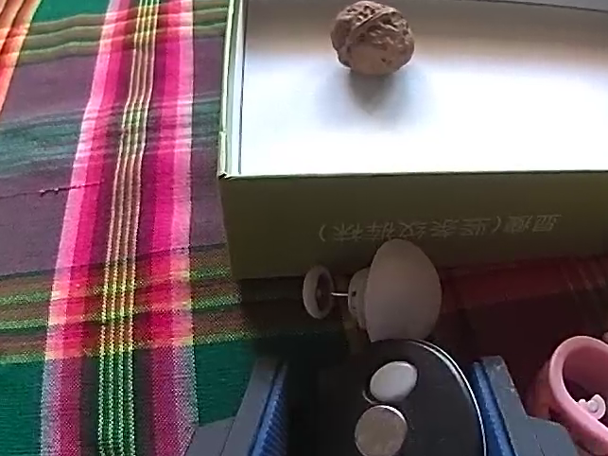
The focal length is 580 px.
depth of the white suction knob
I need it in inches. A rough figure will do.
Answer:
About 5 inches
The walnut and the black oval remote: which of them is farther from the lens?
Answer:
The walnut
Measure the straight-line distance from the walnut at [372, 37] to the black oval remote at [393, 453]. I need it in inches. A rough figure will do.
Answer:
About 5 inches
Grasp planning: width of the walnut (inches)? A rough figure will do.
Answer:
About 1 inch
